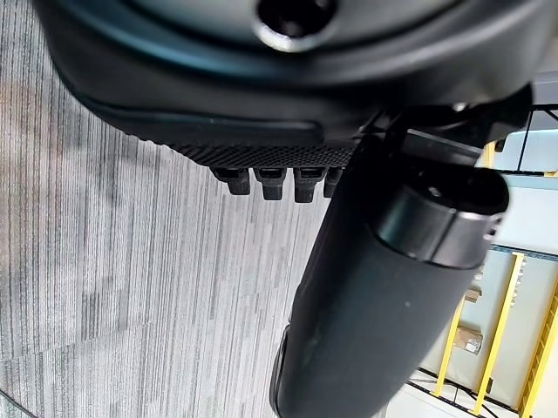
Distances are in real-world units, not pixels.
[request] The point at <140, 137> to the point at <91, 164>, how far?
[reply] approx. 63.6 centimetres
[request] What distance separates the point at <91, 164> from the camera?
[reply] approx. 56.4 centimetres
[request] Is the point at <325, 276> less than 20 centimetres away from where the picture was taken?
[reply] yes
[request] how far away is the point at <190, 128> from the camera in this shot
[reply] approx. 6.2 centimetres
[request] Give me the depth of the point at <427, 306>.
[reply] approx. 6.5 centimetres
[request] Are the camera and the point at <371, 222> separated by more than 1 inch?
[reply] yes
